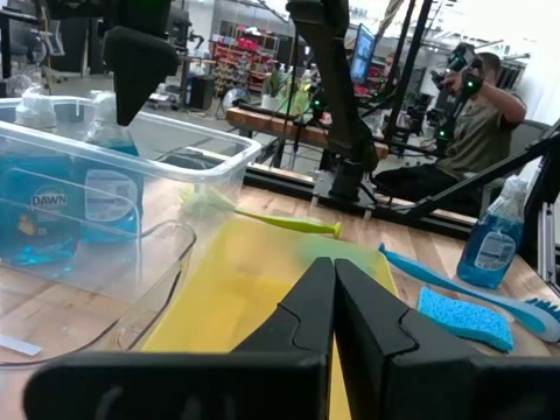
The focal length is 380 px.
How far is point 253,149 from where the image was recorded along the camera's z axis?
0.425 m

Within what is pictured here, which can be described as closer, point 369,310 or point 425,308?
point 369,310

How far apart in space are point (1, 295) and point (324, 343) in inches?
15.93

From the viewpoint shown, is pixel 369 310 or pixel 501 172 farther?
pixel 501 172

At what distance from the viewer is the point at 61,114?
0.469m

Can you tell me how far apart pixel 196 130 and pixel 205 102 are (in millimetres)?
3886

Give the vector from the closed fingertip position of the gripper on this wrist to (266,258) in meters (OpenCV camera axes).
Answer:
(-0.032, 0.037, 0.341)

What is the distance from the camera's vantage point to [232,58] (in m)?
4.152

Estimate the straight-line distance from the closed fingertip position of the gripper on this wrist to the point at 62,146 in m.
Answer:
0.302

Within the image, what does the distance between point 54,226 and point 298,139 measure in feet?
5.775

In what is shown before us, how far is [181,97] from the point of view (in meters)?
4.105

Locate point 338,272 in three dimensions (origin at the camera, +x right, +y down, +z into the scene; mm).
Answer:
(15, 16, 94)

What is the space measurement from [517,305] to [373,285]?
19.52 inches

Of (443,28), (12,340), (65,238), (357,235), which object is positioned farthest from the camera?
(443,28)

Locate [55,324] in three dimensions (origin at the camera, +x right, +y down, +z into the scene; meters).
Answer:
(-0.196, 0.100, 0.339)

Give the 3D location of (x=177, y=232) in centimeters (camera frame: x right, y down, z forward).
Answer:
(-9.6, 2.2, 36.5)

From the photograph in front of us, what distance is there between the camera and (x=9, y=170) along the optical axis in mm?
351

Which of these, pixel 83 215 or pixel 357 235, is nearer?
pixel 83 215

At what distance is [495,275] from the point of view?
0.557 metres

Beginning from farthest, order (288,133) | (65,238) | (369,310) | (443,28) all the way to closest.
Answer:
(443,28) > (288,133) > (65,238) > (369,310)

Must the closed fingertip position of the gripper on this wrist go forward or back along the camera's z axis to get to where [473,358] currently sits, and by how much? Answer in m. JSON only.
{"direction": "back", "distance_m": 0.071}

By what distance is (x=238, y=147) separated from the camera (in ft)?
1.511

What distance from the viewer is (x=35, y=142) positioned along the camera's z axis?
0.327 metres

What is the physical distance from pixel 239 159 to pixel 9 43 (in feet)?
12.483

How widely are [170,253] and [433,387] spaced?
352 mm

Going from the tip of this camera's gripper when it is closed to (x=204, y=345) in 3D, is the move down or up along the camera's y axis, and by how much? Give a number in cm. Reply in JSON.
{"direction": "down", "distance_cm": 9.9}

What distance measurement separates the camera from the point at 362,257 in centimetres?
42.5
